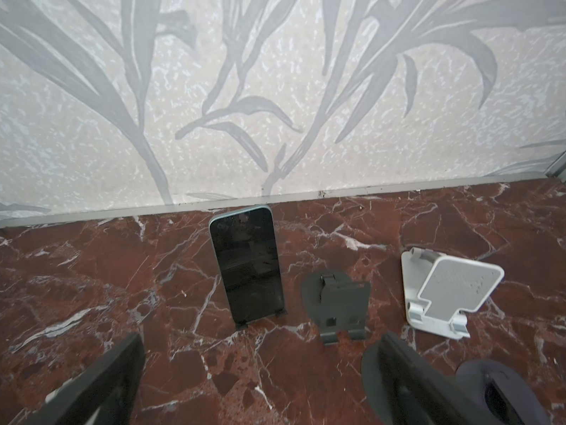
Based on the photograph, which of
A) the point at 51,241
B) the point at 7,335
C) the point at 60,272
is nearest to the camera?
the point at 7,335

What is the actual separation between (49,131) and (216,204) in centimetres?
28.8

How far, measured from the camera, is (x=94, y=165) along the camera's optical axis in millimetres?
397

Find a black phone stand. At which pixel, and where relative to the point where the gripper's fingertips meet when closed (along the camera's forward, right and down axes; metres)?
(279, 312), offset (0.224, 0.004, 0.074)

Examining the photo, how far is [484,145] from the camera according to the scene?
0.492 m

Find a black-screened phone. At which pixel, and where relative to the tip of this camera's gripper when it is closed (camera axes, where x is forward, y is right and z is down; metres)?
(245, 265), offset (0.182, -0.035, 0.007)

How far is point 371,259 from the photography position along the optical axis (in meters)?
0.395

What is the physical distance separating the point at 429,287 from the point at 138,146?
1.542 feet

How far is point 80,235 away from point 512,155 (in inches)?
33.44

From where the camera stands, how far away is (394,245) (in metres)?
0.412

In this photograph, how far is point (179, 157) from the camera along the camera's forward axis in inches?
16.19

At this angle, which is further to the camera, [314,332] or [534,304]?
[534,304]

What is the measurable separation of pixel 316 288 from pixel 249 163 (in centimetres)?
23.6

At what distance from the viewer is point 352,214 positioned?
45.1 centimetres

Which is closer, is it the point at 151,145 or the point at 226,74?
the point at 226,74

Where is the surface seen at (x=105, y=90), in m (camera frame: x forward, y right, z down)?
(0.318, -0.255, -0.164)

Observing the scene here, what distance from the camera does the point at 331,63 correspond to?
1.134 ft

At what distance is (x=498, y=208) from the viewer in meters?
0.466

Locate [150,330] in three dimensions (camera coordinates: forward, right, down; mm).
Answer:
(315, -186, 154)
